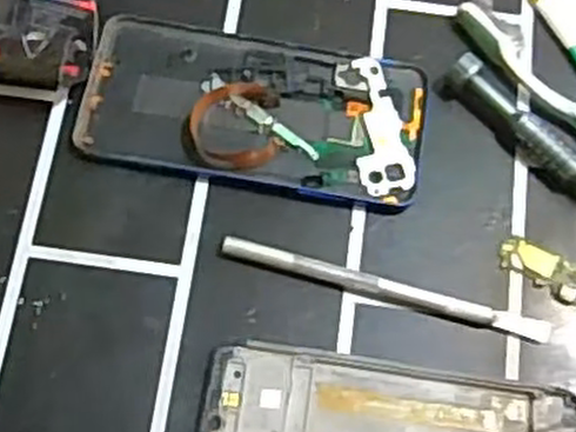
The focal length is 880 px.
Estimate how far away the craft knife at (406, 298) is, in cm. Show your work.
Edges: (220, 246), (550, 337)
Physical size parallel to the image plane ≈ 14.4 cm
Size in pixels = √((550 − 220)² + (337 − 246)²) = 342 px
Depth = focal length × physical size ÷ size in pixels = 880 × 14.4 ÷ 342 = 37.1 cm
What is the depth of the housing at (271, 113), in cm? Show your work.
Edges: (83, 87), (420, 145)
Physical size parallel to the image plane ≈ 15.6 cm
Size in pixels = √((420 − 83)² + (145 − 87)²) = 342 px
Depth = focal length × physical size ÷ size in pixels = 880 × 15.6 ÷ 342 = 40.1 cm
